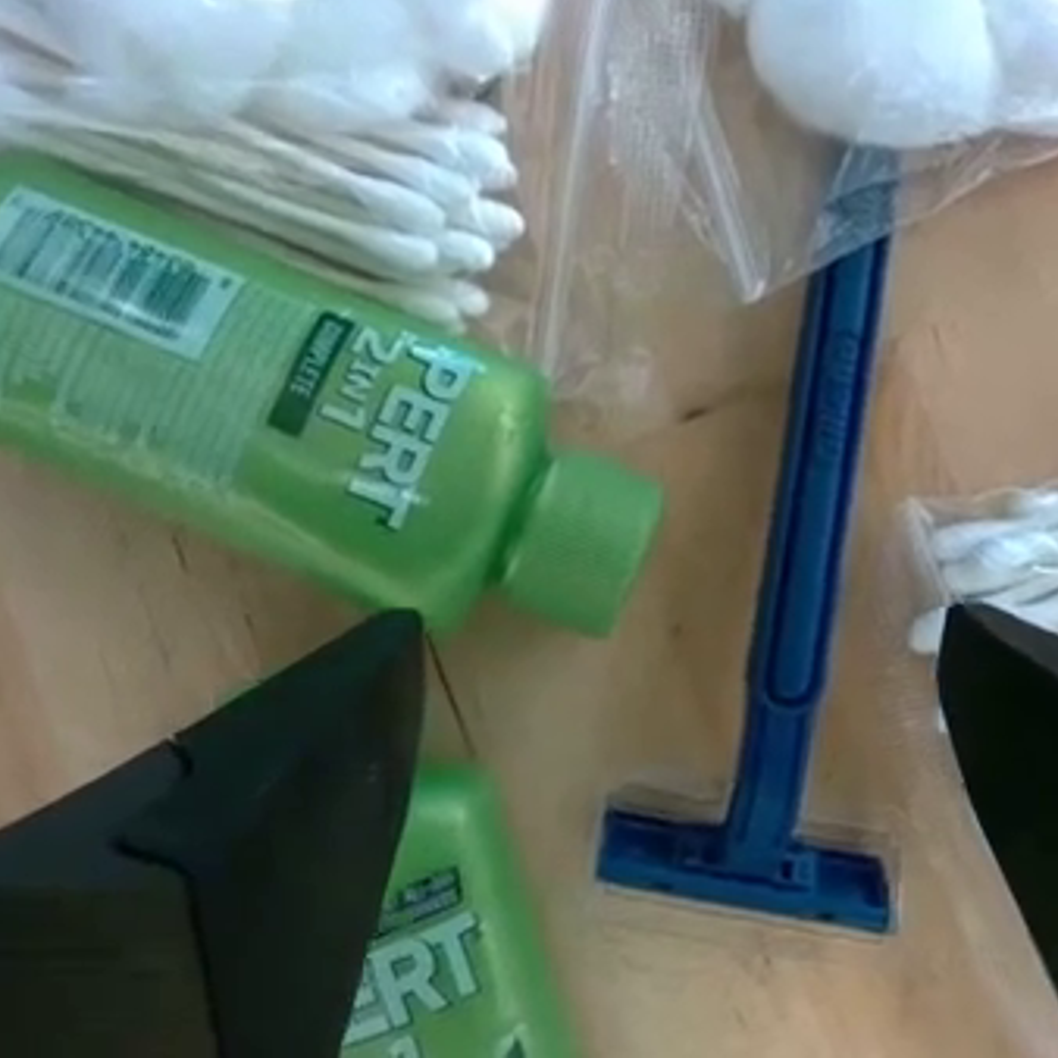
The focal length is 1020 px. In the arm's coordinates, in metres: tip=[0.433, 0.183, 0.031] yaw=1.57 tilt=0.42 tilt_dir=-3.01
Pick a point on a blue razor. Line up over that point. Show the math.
Blue razor: pixel (787, 652)
Going straight down, the gripper lands at: (698, 642)
Error right in the image ~ 0.011 m
Error up in the image ~ -0.001 m
Image right, in the arm's axes = (cos(yaw), sin(yaw)) = (cos(1.57), sin(1.57)) = (0.001, 1.000)
Image up, in the arm's axes = (-sin(yaw), cos(yaw)) = (-1.000, 0.001)
Move = error right * image right + error up * image up = 0.011 * (0.001, 1.000) + (-0.001) * (-1.000, 0.001) = (0.001, 0.011) m
Goal = tip + move = (0.433, 0.183) + (0.001, 0.011) = (0.434, 0.194) m
Distance to move = sqrt(0.001**2 + 0.011**2) = 0.011 m
Lined up to begin with (within 0.02 m)? 0.011 < 0.02, so yes
